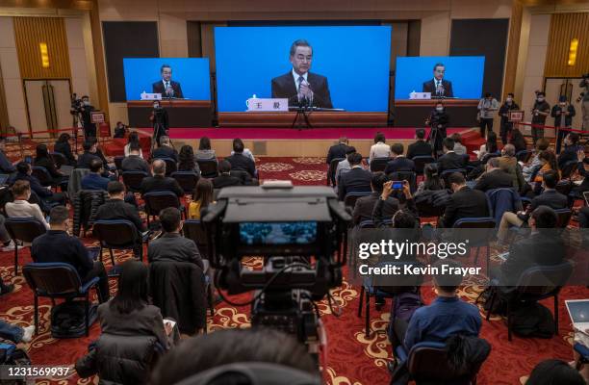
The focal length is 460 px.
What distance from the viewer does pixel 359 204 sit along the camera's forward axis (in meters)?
4.95

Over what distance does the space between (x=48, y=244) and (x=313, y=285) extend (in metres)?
3.00

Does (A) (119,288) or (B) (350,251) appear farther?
(B) (350,251)

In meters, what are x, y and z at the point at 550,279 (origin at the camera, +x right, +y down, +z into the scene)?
(2.03, 0.69, 3.67)

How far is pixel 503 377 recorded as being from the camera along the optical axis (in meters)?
3.42

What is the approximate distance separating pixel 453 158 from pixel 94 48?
1157 cm

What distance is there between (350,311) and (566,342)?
182 cm

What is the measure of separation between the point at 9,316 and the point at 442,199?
462 centimetres

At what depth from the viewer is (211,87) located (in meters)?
13.6

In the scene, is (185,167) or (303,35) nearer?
(185,167)

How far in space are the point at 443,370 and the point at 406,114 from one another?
36.6ft

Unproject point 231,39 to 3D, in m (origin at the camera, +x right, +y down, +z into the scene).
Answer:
(-1.79, -4.32, 13.11)

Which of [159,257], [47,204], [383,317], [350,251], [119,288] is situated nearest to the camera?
[119,288]

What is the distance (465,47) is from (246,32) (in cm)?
618

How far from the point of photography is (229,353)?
544mm

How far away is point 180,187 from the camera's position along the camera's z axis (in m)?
6.20

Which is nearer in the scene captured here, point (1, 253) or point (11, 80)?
point (1, 253)

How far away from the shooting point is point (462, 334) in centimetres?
268

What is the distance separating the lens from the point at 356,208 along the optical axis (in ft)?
16.3

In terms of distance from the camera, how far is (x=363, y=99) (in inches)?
529

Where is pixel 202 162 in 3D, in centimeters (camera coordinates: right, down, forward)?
(-149, -49, 748)

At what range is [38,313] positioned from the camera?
441cm

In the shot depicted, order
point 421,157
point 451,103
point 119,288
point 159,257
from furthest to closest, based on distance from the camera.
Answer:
point 451,103
point 421,157
point 159,257
point 119,288
